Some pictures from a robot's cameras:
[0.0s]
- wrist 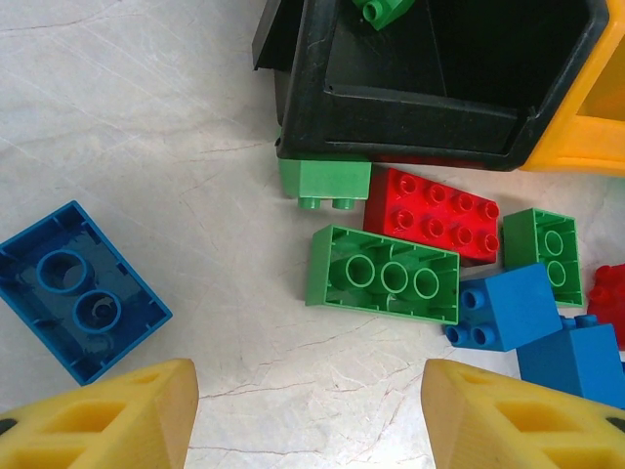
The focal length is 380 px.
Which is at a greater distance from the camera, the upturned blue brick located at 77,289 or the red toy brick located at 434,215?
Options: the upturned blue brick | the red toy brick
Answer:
the red toy brick
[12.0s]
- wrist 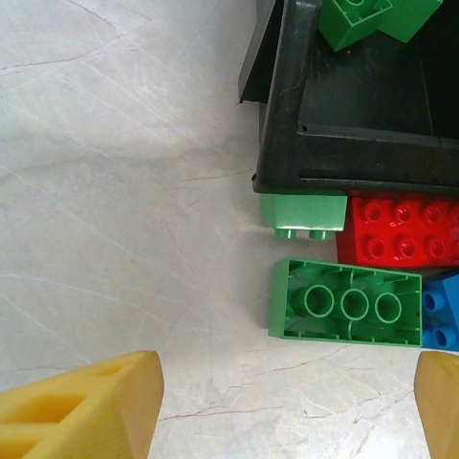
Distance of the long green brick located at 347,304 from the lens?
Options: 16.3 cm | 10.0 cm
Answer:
16.3 cm
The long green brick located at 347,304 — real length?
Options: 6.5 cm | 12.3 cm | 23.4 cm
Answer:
6.5 cm
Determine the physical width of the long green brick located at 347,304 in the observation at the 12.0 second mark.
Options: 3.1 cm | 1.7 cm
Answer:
3.1 cm
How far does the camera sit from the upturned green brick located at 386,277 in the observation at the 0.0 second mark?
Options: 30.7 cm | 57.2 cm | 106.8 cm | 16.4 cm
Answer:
16.4 cm
